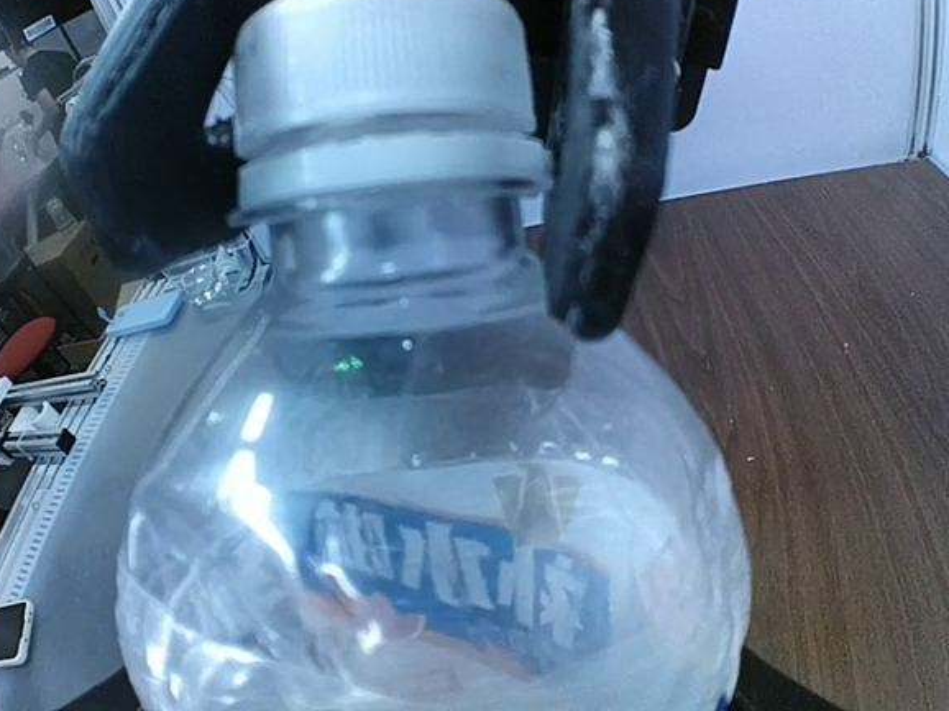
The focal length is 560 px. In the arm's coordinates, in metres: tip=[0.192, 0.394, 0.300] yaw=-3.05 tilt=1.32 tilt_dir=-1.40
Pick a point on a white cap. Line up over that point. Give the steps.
White cap: at (381, 79)
Where the gripper would land: (440, 611)
Error right in the picture ≈ 0.022 m (measured parallel to the ground, though from here the point appears left of the landing spot)
Error up in the picture ≈ 0.003 m
Picture right, in the arm's axes = (cos(yaw), sin(yaw)) = (cos(-3.05), sin(-3.05)) = (-0.996, -0.091)
Picture up, in the arm's axes = (-sin(yaw), cos(yaw)) = (0.091, -0.996)
Move = error right * picture right + error up * picture up = 0.022 * (-0.996, -0.091) + 0.003 * (0.091, -0.996) = (-0.022, -0.005) m
Target = tip + move = (0.192, 0.394) + (-0.022, -0.005) = (0.170, 0.389) m
Length of the move = sqrt((-0.022)^2 + (-0.005)^2) = 0.023 m
Lined up already (within 0.02 m)? 0.023 >= 0.02, so no
